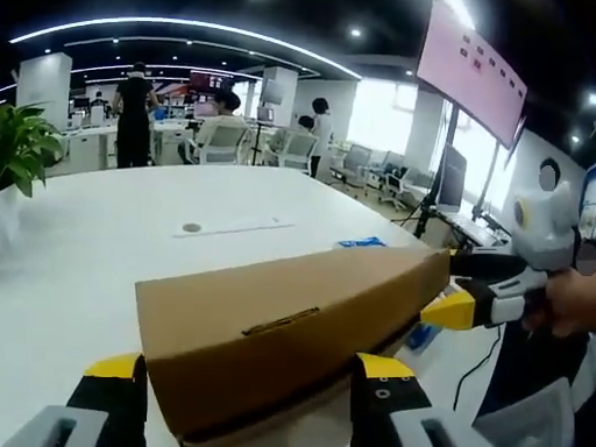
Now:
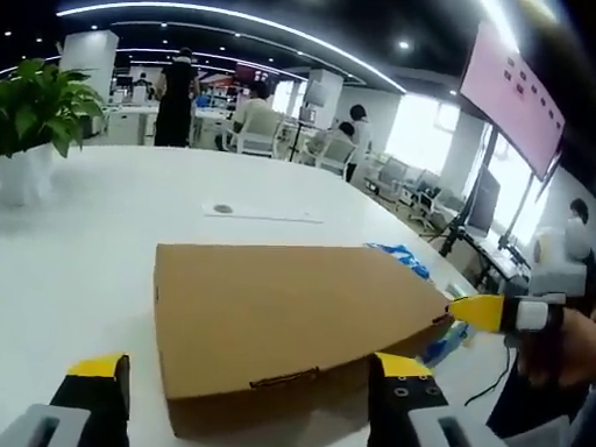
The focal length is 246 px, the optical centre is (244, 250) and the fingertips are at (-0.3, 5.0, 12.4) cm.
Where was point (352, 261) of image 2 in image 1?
[324, 267]
